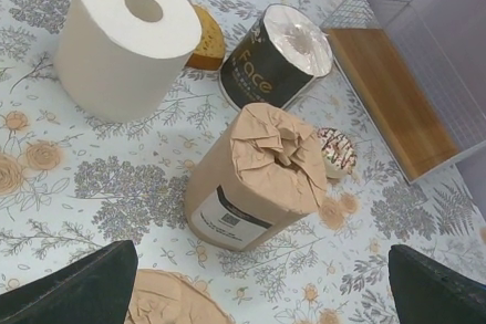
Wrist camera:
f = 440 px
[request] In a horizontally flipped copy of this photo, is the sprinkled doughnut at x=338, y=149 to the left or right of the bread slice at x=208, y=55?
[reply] left
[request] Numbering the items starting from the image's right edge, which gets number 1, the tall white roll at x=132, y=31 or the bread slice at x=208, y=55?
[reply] the bread slice
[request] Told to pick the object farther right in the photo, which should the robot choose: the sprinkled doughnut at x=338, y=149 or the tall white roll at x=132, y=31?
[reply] the sprinkled doughnut
